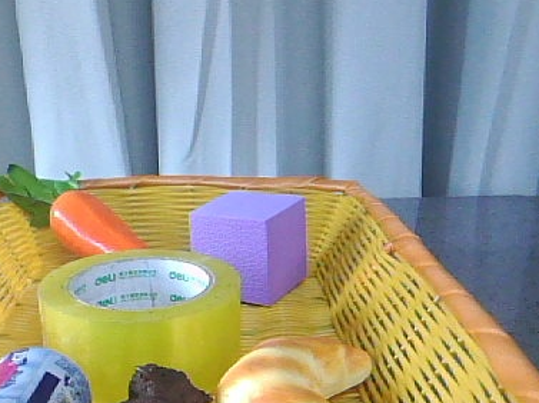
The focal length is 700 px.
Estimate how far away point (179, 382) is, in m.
0.339
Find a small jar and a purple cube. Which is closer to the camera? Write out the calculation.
Small jar: pixel (32, 397), depth ≈ 28.2 cm
Purple cube: pixel (249, 229), depth ≈ 45.2 cm
Compare the depths: 28.2 < 45.2
Closer to the camera: small jar
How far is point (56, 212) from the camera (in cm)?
50.8
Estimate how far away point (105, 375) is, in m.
0.347
